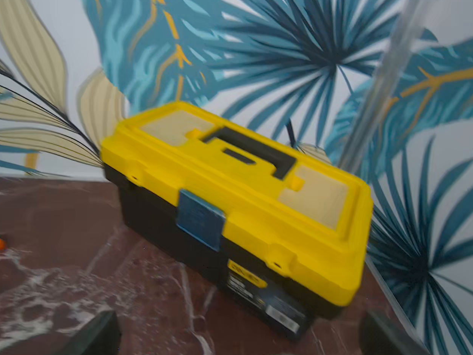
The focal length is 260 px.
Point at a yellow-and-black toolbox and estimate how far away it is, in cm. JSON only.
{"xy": [258, 214], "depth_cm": 27.3}
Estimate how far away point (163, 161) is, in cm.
31.4
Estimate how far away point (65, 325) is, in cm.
31.4
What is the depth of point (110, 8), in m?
0.402
